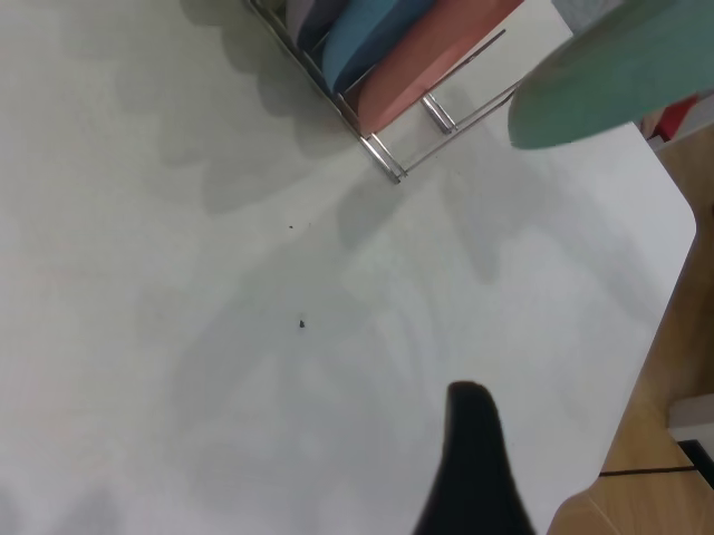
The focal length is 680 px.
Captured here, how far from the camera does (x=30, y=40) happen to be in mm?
381

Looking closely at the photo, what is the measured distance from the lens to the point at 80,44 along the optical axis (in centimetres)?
39.8

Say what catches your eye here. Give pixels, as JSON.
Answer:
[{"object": "plate", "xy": [614, 77]}]

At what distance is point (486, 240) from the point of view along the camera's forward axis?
1.848ft

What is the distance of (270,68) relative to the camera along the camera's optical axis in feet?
1.57

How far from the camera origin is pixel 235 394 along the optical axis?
1.278 ft

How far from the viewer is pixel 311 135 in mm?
484

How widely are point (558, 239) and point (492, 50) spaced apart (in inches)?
7.50

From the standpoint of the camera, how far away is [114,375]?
0.35m

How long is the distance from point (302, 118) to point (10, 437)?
10.90 inches

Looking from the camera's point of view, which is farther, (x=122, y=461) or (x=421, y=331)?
(x=421, y=331)

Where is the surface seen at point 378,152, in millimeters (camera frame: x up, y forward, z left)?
(93, 515, -11)

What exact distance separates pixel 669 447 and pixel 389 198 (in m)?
1.82

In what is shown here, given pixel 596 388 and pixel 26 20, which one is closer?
pixel 26 20

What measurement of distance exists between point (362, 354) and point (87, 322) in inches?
6.81

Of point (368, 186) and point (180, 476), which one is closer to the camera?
point (180, 476)

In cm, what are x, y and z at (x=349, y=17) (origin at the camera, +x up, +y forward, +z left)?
(13.9, 37.0, 0.8)

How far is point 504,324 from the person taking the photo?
1.782 ft
